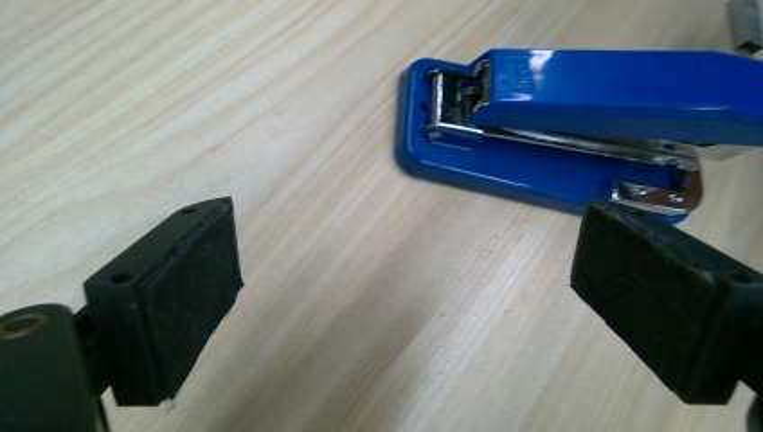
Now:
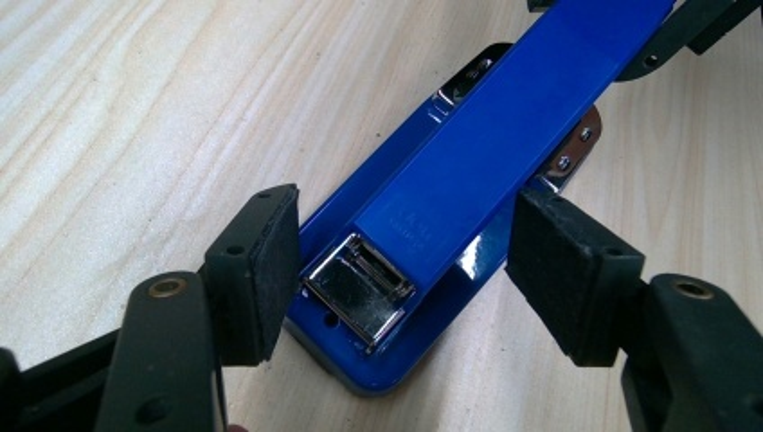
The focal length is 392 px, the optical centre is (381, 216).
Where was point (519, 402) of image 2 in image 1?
hidden
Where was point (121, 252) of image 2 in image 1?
[363, 91]
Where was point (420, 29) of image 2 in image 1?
[591, 19]
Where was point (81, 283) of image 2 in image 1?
[337, 100]
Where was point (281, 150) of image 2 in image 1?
hidden
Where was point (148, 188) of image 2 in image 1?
[387, 58]
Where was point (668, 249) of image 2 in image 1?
[737, 244]
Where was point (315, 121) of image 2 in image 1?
hidden
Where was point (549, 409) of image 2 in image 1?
hidden
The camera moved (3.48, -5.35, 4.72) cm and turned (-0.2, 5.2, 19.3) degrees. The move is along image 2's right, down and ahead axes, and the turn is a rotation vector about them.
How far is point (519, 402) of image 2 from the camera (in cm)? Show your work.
In image 1: hidden, so can't triangulate
Depth by eye ≈ 11.7 cm
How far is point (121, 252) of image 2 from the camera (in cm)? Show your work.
In image 1: (363, 91)
Lens distortion: small
With the camera's turn undone = (363, 91) rotated by (0.2, -5.2, -19.3) degrees = (286, 107)
Parallax in x = 286 - 121 = 165 px
Pixels from centre = 286 - 381 = -95 px
Depth = (focal length × move right - pixels from centre × move ahead) / parallax = (392 × 3.48 - (-95) × 4.72) / 165 = (1364.16 - (-448.4)) / 165 = 1812.56 / 165 = 11.0 cm
